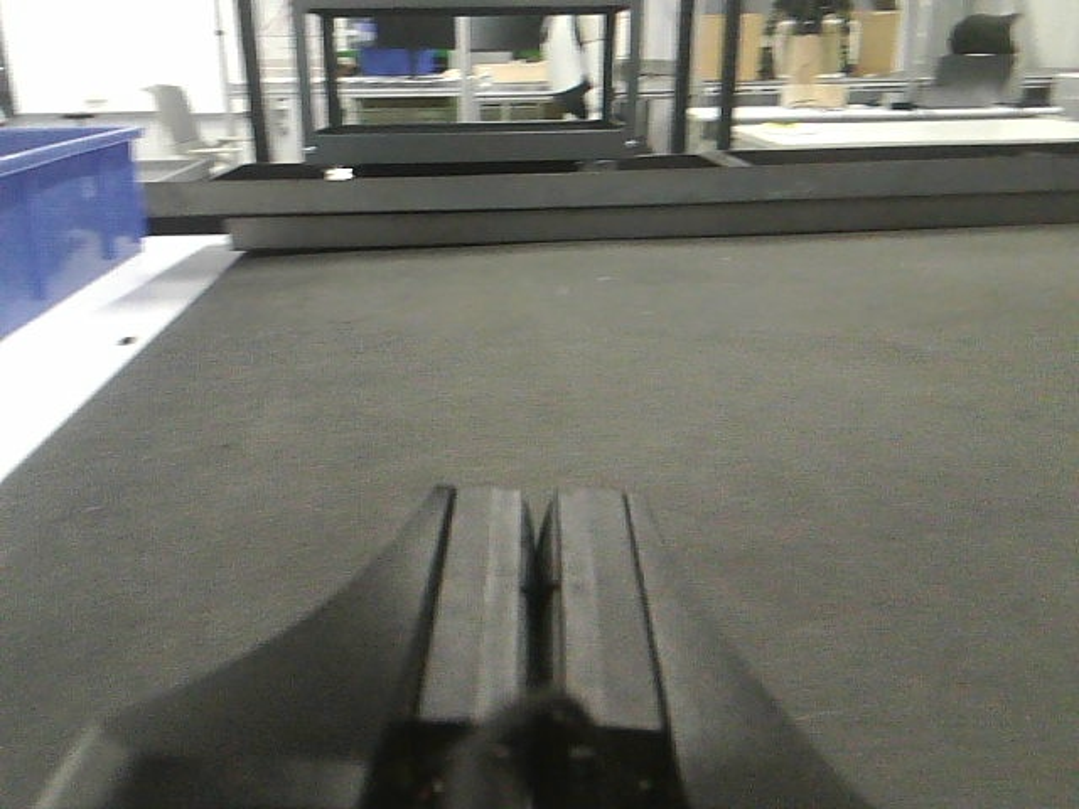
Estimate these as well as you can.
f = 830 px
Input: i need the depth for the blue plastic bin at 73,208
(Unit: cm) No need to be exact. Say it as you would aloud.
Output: ninety centimetres
